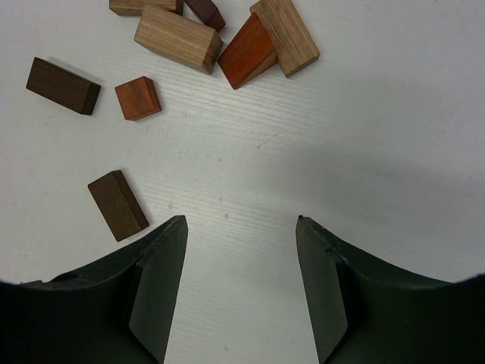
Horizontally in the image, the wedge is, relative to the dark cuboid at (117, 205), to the right.
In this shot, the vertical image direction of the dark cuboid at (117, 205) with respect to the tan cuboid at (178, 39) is down.
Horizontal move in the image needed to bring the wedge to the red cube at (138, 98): left.
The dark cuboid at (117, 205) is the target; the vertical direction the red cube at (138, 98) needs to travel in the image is down.
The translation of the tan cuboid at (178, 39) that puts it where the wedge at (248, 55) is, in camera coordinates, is 2 inches to the right, 1 inch down and 0 inches back.
